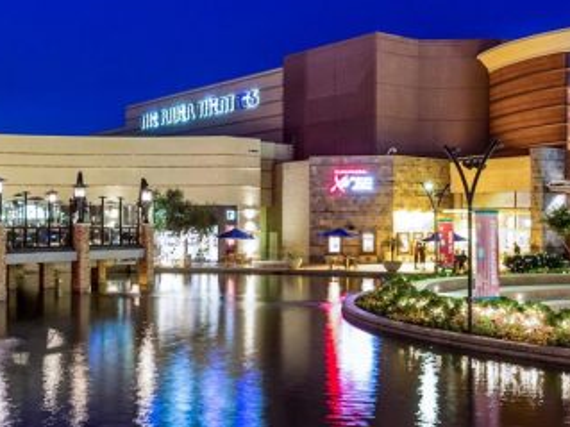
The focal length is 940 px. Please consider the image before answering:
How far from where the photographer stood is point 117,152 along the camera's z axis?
187 feet

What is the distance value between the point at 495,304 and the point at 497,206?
107 ft

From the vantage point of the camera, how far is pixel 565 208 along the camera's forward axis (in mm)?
49297

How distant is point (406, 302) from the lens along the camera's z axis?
980 inches

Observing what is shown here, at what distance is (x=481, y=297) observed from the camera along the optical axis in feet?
87.1

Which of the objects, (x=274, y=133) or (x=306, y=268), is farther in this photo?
(x=274, y=133)

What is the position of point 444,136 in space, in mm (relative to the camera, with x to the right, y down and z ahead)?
(9937, -4832, 60270)

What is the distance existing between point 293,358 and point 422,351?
3.16 m

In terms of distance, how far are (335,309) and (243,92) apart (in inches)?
1633

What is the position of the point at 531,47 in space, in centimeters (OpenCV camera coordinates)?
(1390, -942, 5477)

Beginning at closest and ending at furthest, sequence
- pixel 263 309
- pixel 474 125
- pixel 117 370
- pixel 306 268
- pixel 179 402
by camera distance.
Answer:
pixel 179 402, pixel 117 370, pixel 263 309, pixel 306 268, pixel 474 125

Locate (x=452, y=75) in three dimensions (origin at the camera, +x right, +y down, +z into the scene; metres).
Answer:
(10.47, -8.64, 60.21)

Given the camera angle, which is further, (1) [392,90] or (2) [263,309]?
(1) [392,90]

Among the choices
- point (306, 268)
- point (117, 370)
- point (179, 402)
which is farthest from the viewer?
point (306, 268)

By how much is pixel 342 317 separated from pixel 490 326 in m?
6.34

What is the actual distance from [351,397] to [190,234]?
40.8 m

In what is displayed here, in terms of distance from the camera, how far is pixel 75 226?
3494 cm

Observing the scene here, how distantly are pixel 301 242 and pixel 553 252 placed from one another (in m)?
15.0

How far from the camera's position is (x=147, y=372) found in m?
17.3

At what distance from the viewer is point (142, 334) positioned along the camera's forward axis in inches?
898

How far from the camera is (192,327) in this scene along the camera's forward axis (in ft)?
80.0

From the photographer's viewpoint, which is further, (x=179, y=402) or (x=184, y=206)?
(x=184, y=206)

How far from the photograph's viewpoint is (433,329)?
73.5 feet
